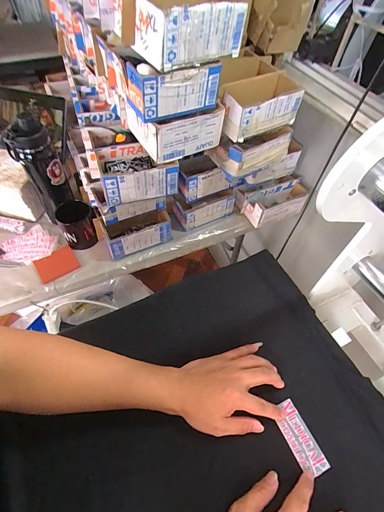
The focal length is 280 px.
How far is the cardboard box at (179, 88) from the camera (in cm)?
49.5
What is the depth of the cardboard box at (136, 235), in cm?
70.6
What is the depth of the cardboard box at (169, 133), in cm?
57.2
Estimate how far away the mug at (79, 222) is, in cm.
69.8
